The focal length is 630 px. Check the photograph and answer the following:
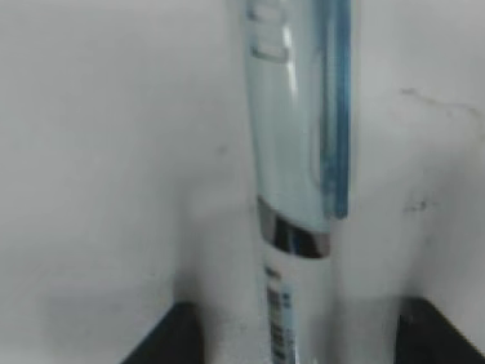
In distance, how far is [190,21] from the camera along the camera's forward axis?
0.095m

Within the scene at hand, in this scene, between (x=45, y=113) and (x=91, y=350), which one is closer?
(x=45, y=113)

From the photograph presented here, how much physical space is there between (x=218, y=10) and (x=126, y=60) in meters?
0.016

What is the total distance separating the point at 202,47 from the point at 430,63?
3.5cm

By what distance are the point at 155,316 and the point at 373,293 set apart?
0.134ft

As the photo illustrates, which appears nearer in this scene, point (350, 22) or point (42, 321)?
point (350, 22)

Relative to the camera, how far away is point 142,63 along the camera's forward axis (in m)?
0.098

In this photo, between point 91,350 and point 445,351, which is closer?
point 445,351

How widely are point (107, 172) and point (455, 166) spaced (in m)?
0.057

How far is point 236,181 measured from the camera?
10.6 centimetres

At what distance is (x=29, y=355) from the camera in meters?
0.126

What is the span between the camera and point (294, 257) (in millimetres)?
101

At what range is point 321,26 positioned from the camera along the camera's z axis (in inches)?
3.45

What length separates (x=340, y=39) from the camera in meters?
0.091

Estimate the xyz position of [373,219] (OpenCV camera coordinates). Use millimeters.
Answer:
(23, 7, 108)

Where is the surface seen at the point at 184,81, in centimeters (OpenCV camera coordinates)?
(-0.9, -1.6, 9.9)

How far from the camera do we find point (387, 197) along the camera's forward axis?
0.346 feet
